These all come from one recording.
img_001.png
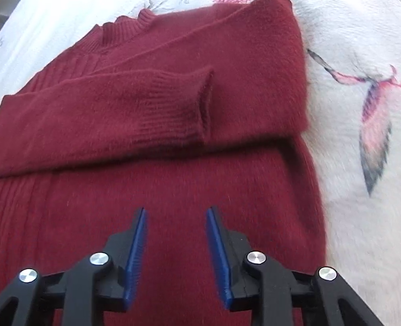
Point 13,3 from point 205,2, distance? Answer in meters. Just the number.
2.329
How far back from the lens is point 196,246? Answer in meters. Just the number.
0.156
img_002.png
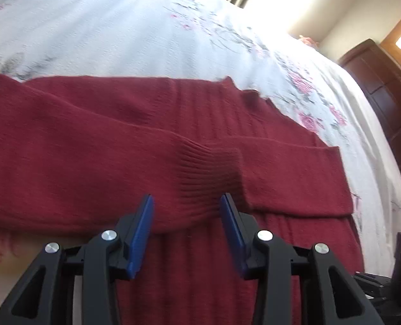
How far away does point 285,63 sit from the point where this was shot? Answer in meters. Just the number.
0.634
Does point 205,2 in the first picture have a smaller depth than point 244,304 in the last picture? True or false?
False
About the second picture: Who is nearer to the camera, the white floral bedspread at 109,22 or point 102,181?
point 102,181
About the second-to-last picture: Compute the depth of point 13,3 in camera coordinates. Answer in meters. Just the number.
1.313
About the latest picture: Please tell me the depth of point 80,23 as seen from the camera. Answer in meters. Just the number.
0.256
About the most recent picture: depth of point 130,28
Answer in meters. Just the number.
0.319
